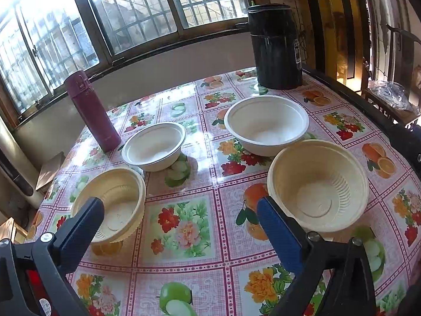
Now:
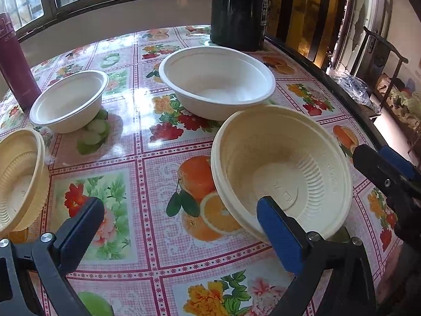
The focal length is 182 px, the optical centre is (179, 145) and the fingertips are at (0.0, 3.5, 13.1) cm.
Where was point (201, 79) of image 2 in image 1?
[255, 124]
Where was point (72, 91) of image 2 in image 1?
[154, 138]
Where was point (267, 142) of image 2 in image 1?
[307, 168]
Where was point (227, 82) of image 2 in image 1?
[274, 124]
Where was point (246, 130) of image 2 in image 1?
[291, 161]
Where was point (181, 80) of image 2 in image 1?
[241, 128]
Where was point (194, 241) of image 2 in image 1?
[255, 241]
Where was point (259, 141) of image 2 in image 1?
[301, 168]
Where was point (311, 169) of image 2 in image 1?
[342, 185]
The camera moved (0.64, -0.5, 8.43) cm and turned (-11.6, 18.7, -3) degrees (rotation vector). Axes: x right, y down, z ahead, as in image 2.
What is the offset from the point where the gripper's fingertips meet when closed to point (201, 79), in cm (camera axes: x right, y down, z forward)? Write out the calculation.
In image 1: (255, 124)
Lens distortion: too large to triangulate
Depth by eye: about 26.8 cm
Right of the camera: about 3.5 cm
Down from the camera: about -10.2 cm
From the fingertips = (right, down, depth) - fingertips = (3.5, -10.2, 26.8) - (0.0, 3.5, 13.1) = (3.5, -13.7, 13.7) cm
Would the fingertips close on that exact spot? no
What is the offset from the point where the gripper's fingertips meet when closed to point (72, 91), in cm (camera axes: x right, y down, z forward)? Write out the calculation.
In image 1: (154, 138)
Lens distortion: too large to triangulate
Depth by eye: about 25.7 cm
Right of the camera: about -17.9 cm
Down from the camera: about -9.0 cm
From the fingertips = (right, down, depth) - fingertips = (-17.9, -9.0, 25.7) - (0.0, 3.5, 13.1) = (-17.9, -12.5, 12.6) cm
Would the fingertips close on that exact spot? no
